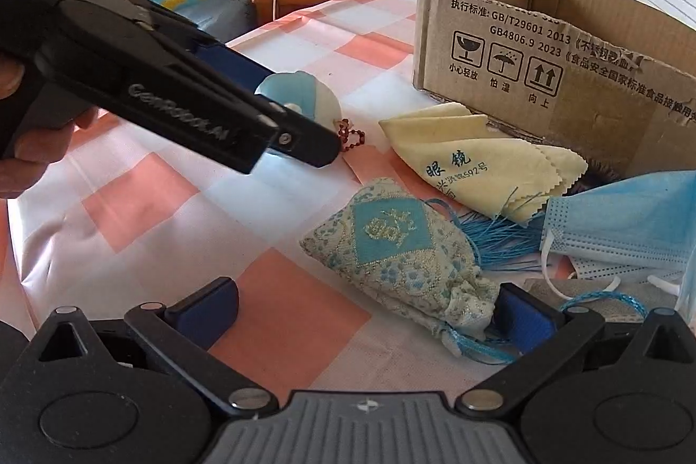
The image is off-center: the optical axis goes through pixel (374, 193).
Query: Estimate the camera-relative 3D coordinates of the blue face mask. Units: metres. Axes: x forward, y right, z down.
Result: (0.147, 0.140, 0.014)
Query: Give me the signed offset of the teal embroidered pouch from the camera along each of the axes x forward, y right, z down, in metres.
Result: (0.143, 0.008, 0.018)
